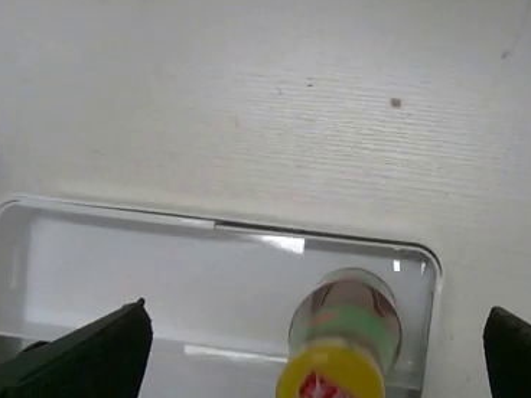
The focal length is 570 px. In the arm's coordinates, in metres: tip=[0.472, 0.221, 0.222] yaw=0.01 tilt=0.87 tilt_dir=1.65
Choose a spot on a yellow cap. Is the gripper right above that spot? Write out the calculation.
Yellow cap: pixel (331, 385)
Going straight down, the gripper lands at: (355, 278)
Offset right in the picture ~ 0.003 m
Offset up in the picture ~ -0.022 m
Picture right, in the arm's axes = (cos(yaw), sin(yaw)) = (cos(0.01), sin(0.01)) = (1.000, 0.010)
Picture up, in the arm's axes = (-sin(yaw), cos(yaw)) = (-0.010, 1.000)
Move = offset right * picture right + offset up * picture up = 0.003 * (1.000, 0.010) + (-0.022) * (-0.010, 1.000) = (0.003, -0.022) m
New position = tip + move = (0.472, 0.221) + (0.003, -0.022) = (0.475, 0.199) m
Distance to move = sqrt(0.003**2 + (-0.022)**2) = 0.022 m
Lined up (within 0.02 m)? 0.022 >= 0.02, so no
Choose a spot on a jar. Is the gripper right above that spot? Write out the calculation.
Jar: pixel (344, 333)
Going straight down, the gripper lands at: (355, 278)
Offset right in the picture ~ 0.005 m
Offset up in the picture ~ -0.008 m
Picture right, in the arm's axes = (cos(yaw), sin(yaw)) = (cos(0.01), sin(0.01)) = (1.000, 0.010)
Picture up, in the arm's axes = (-sin(yaw), cos(yaw)) = (-0.010, 1.000)
Move = offset right * picture right + offset up * picture up = 0.005 * (1.000, 0.010) + (-0.008) * (-0.010, 1.000) = (0.005, -0.008) m
New position = tip + move = (0.472, 0.221) + (0.005, -0.008) = (0.477, 0.213) m
Distance to move = sqrt(0.005**2 + (-0.008)**2) = 0.009 m
Lined up (within 0.02 m)? 0.009 < 0.02, so yes
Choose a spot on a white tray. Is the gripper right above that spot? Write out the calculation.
White tray: pixel (221, 284)
Going straight down, the gripper lands at: (355, 278)
Offset right in the picture ~ -0.085 m
Offset up in the picture ~ -0.006 m
Picture right, in the arm's axes = (cos(yaw), sin(yaw)) = (cos(0.01), sin(0.01)) = (1.000, 0.010)
Picture up, in the arm's axes = (-sin(yaw), cos(yaw)) = (-0.010, 1.000)
Move = offset right * picture right + offset up * picture up = -0.085 * (1.000, 0.010) + (-0.006) * (-0.010, 1.000) = (-0.085, -0.007) m
New position = tip + move = (0.472, 0.221) + (-0.085, -0.007) = (0.387, 0.214) m
Distance to move = sqrt((-0.085)**2 + (-0.007)**2) = 0.085 m
Lined up (within 0.02 m)? 0.085 >= 0.02, so no
